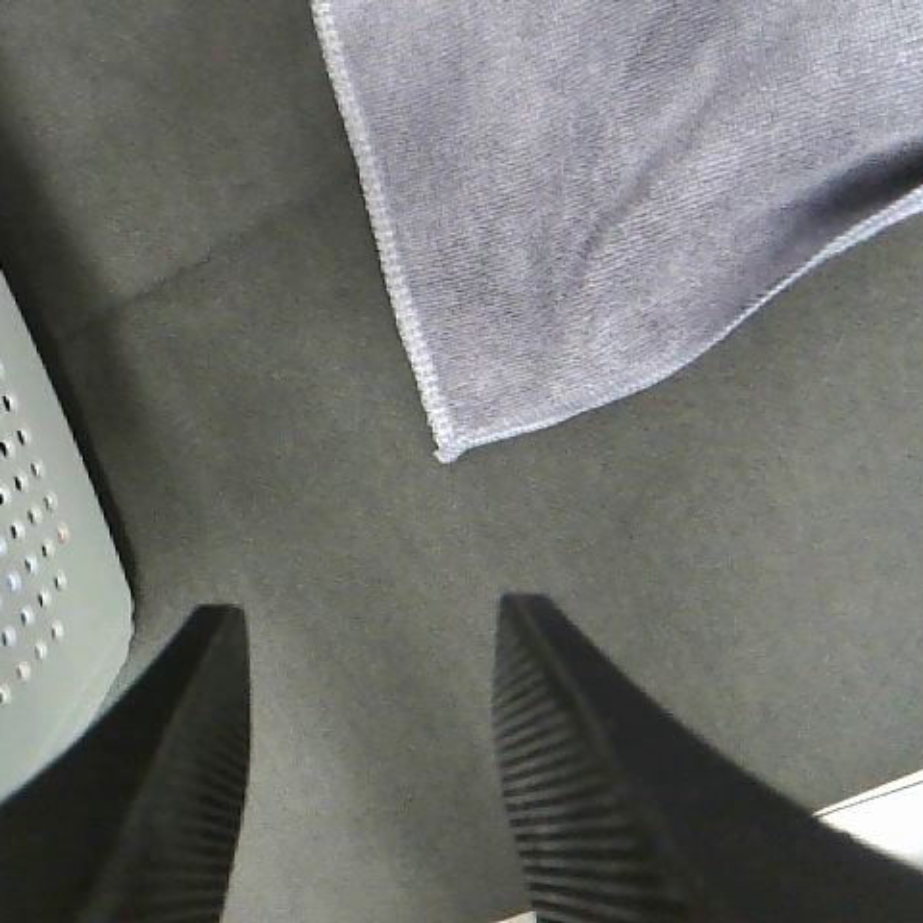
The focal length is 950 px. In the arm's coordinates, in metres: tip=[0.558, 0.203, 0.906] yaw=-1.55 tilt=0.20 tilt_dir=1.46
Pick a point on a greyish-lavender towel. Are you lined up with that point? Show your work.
Greyish-lavender towel: pixel (598, 177)
Where the gripper would land: (466, 339)
Error right in the image ≈ 0.033 m
Error up in the image ≈ 0.047 m
Image right, in the arm's axes = (cos(yaw), sin(yaw)) = (cos(-1.55), sin(-1.55)) = (0.021, -1.000)
Image up, in the arm's axes = (-sin(yaw), cos(yaw)) = (1.000, 0.021)
Move = error right × image right + error up × image up = 0.033 × (0.021, -1.000) + 0.047 × (1.000, 0.021) = (0.048, -0.032) m
New position = tip + move = (0.558, 0.203) + (0.048, -0.032) = (0.606, 0.171) m
Length of the move = √(0.048² + (-0.032)²) = 0.058 m
Lined up (within 0.02 m)? 0.058 ≥ 0.02, so no
